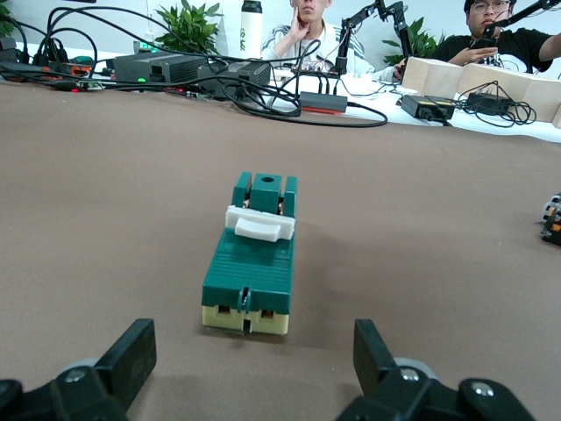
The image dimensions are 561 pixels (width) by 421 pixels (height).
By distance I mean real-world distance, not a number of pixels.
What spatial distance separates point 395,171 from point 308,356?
0.291m

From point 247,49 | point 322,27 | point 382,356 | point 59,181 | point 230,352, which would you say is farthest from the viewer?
point 322,27

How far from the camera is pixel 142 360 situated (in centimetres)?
13.6

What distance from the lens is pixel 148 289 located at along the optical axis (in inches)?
7.65

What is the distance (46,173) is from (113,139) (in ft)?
0.356

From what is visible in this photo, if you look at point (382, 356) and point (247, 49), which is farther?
point (247, 49)

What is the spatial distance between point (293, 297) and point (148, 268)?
91 mm

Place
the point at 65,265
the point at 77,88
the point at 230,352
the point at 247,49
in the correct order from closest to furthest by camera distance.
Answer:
the point at 230,352, the point at 65,265, the point at 77,88, the point at 247,49

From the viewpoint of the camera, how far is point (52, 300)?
0.181 m

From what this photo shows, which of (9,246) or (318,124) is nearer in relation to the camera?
(9,246)

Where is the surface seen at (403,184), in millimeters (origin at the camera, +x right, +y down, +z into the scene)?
(131, -32, 367)

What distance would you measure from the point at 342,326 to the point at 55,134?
16.10 inches

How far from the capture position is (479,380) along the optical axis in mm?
101

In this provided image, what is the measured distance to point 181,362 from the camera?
155 mm

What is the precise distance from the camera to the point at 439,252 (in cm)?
25.6

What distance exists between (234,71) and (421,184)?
452mm

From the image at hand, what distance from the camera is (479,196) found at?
14.12 inches

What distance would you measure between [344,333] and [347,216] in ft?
0.434

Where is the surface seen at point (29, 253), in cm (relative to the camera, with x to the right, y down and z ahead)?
(-16.0, 2.5, 21.2)

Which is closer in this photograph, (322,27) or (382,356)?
(382,356)

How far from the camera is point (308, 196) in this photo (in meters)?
0.320

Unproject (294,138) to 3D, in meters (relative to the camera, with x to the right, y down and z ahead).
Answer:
(0.017, -0.107, 0.477)

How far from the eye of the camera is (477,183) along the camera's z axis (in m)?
0.389
